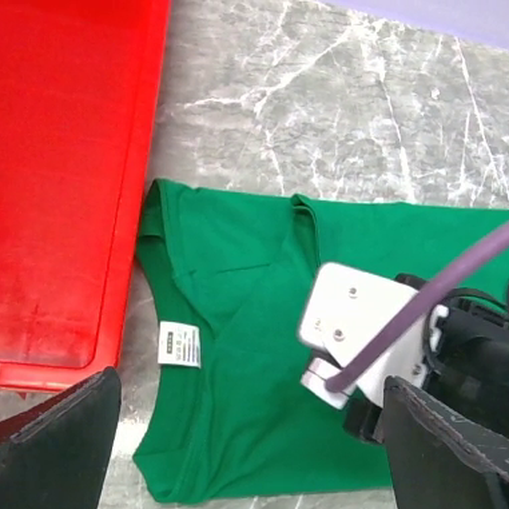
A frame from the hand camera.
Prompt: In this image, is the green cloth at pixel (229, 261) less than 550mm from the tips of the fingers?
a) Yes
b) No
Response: a) Yes

